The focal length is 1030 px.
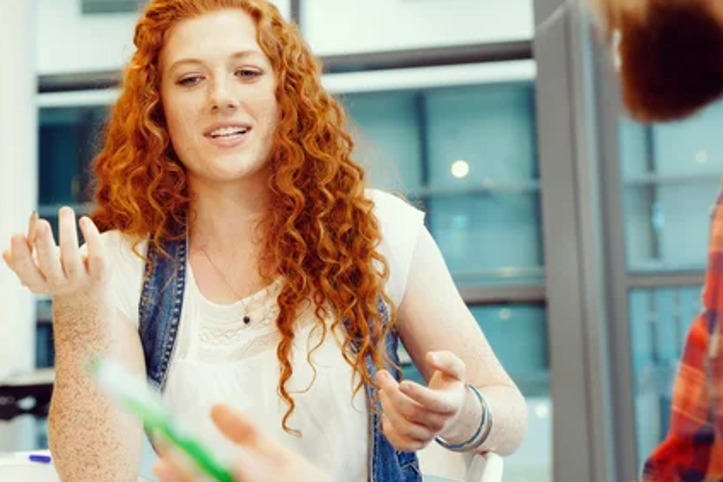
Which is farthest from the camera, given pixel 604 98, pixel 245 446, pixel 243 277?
pixel 604 98

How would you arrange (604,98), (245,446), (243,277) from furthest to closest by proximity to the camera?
(604,98) → (243,277) → (245,446)

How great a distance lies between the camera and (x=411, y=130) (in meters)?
4.01

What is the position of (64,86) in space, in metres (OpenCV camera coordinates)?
(-1.16, -0.60, 4.02)

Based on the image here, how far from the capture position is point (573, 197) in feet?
12.0

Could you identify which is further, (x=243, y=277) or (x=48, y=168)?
(x=48, y=168)

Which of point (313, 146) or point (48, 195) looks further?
point (48, 195)

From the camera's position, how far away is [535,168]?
3.86 metres

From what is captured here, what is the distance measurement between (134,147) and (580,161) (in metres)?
2.11

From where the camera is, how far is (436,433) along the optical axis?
1.39 m

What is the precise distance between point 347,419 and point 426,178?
2346 millimetres

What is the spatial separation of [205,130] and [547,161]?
2.09 m

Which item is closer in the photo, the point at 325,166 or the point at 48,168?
the point at 325,166

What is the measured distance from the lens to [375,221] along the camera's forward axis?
1874 mm

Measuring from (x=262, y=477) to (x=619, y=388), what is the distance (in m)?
3.28

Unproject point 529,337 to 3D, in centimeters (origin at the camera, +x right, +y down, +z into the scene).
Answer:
(62, 36, 382)

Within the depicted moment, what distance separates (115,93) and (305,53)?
0.41 m

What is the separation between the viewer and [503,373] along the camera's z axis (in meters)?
1.78

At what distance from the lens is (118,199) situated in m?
1.89

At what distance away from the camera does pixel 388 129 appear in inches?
159

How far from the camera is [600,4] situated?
798 millimetres

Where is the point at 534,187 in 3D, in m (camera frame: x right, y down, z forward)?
(0.65, -0.20, 3.87)

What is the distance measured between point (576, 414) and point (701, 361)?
279 cm
